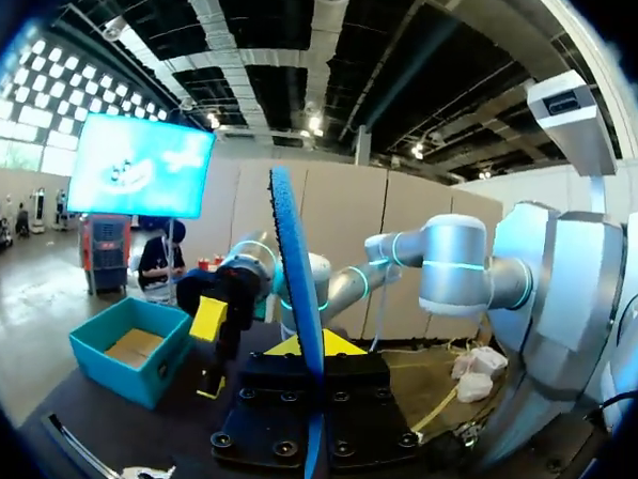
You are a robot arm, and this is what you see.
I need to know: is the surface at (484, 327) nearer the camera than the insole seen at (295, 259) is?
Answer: No
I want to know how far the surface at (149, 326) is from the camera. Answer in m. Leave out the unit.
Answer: 0.650
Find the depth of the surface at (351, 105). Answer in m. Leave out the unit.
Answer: 6.221
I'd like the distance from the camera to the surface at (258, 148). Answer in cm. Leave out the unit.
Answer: 827.2
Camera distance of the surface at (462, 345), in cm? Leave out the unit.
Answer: 223.0
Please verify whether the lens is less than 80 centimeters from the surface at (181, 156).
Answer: No
